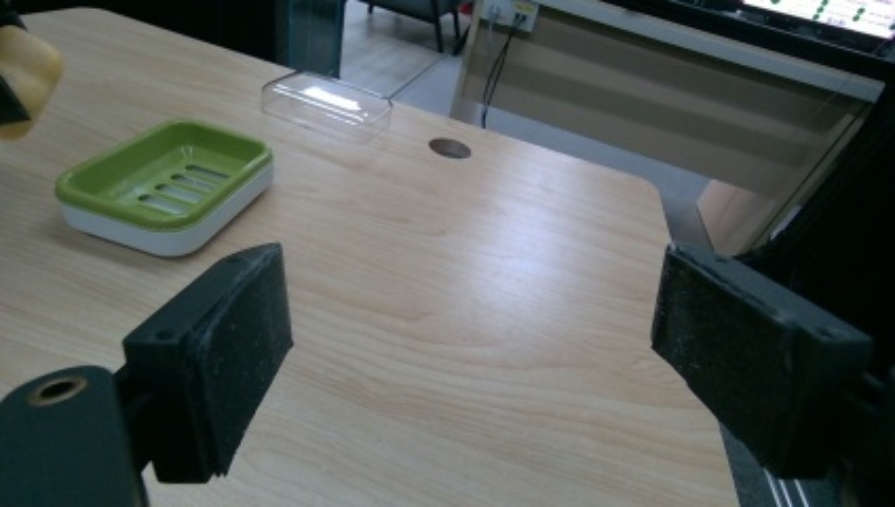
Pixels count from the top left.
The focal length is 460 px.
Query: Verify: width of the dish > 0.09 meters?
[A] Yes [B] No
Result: A
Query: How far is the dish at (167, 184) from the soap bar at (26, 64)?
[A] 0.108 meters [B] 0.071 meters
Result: A
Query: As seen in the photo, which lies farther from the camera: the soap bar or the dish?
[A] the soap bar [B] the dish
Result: B
